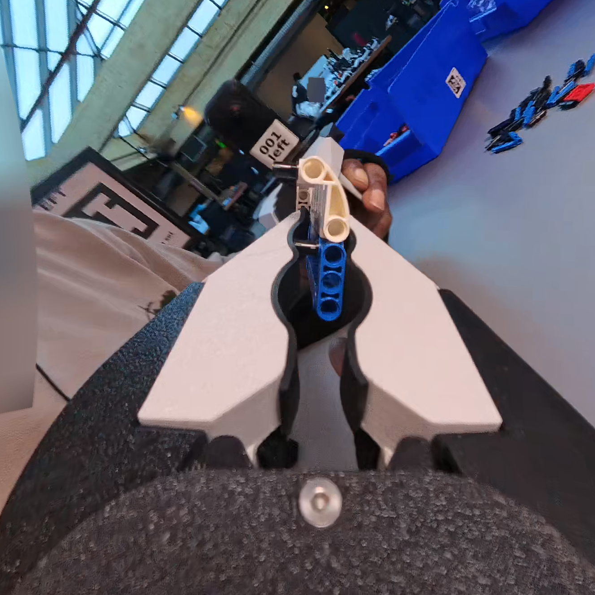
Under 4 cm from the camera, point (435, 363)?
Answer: no
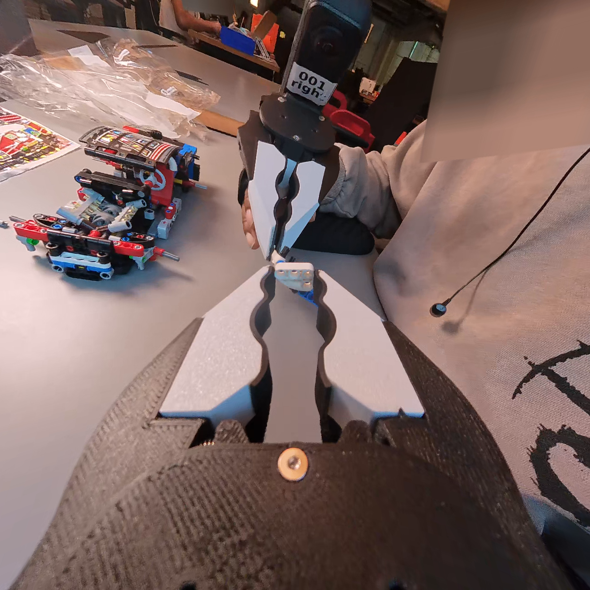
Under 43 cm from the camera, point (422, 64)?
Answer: no
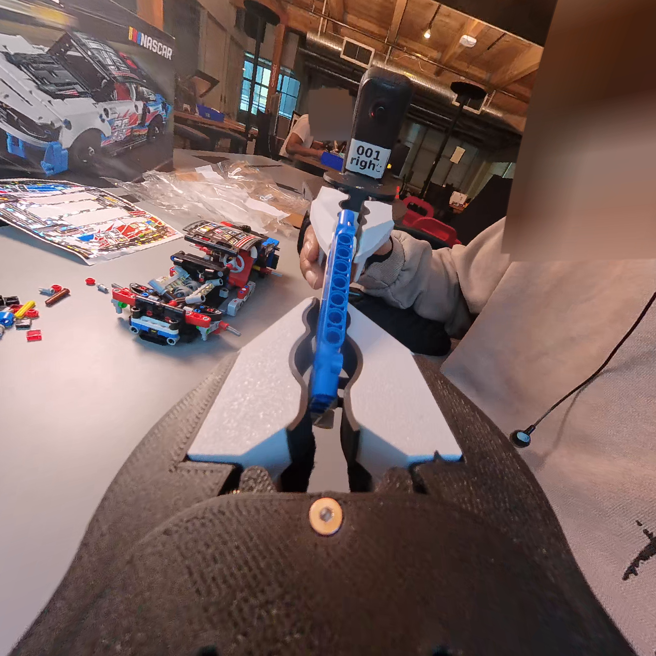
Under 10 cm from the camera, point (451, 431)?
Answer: yes
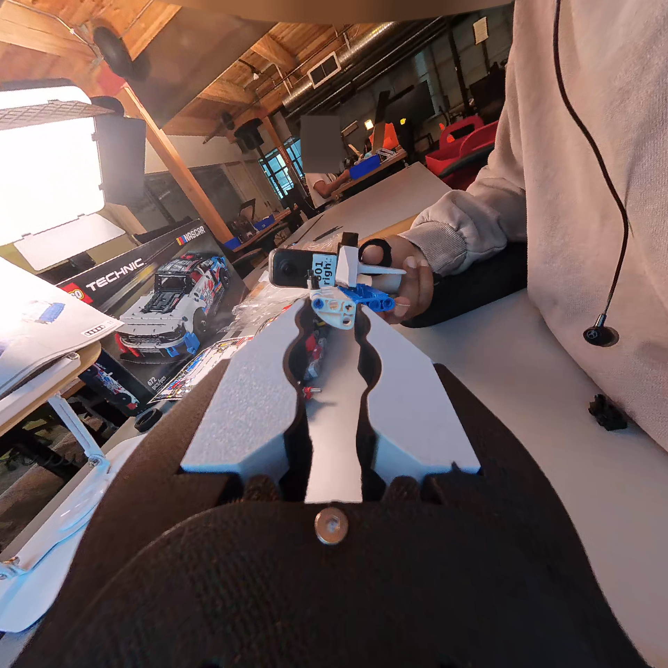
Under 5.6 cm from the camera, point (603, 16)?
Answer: no
